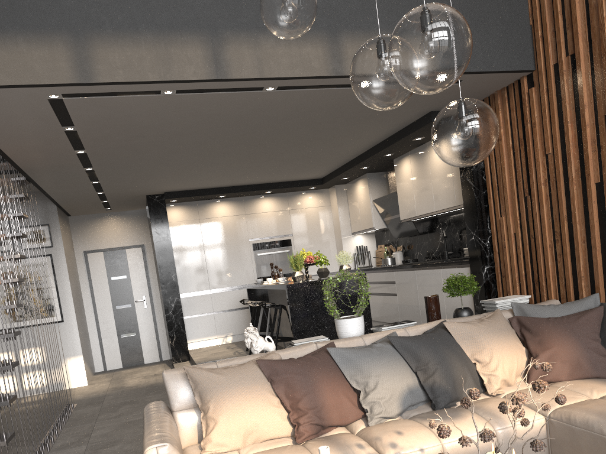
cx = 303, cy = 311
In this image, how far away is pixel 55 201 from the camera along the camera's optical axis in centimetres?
708

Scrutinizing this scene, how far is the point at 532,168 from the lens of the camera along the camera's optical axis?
4403 mm

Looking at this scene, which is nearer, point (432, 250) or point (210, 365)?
point (210, 365)

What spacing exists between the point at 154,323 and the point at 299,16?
7.92 meters

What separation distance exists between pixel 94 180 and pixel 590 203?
17.1 feet

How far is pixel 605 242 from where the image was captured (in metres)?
3.86

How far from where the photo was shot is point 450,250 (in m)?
6.66

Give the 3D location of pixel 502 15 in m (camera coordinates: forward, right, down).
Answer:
(4.11, 1.58, -2.35)

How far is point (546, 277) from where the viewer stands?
448 cm

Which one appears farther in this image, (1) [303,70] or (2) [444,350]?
(1) [303,70]

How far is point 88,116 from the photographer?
389 cm

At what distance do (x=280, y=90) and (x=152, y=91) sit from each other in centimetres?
93

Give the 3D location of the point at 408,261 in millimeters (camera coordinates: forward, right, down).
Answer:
(7198, 1468, -691)

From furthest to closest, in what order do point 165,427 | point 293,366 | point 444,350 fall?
point 444,350, point 293,366, point 165,427

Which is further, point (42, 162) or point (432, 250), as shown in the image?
point (432, 250)

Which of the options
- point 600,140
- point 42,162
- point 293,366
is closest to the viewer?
point 293,366

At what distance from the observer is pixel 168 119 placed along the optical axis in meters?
4.20

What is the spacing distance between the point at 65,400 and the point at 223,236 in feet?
11.3

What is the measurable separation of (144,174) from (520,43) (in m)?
4.18

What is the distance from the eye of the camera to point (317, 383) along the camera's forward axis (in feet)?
9.67

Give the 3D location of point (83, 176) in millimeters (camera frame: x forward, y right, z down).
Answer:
(5822, -2471, -1517)

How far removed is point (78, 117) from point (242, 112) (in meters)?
1.27

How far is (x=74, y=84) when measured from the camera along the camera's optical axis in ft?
10.7
